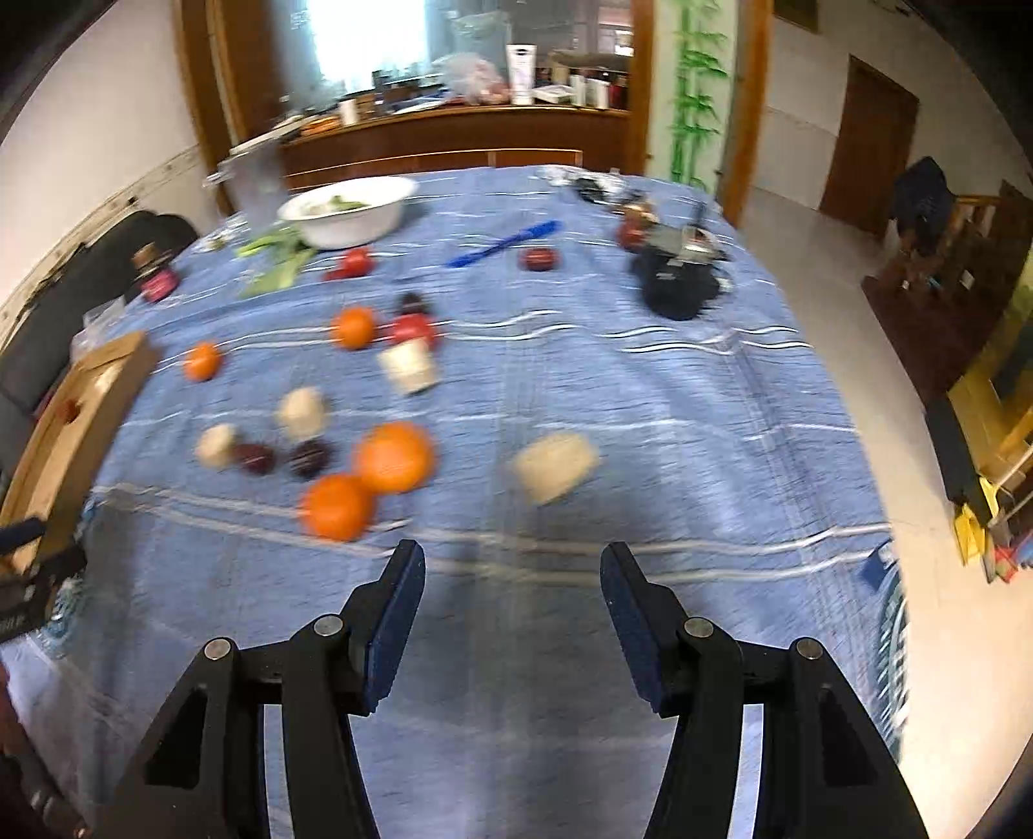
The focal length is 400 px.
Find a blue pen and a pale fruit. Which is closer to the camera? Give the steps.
Blue pen: at (503, 242), depth: about 33.5 cm
Pale fruit: at (554, 466), depth: about 17.1 cm
Comparison: 17.1 < 33.5
Answer: pale fruit
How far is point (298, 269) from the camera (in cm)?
34.7
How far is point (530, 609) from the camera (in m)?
0.16
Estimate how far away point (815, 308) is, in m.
1.60
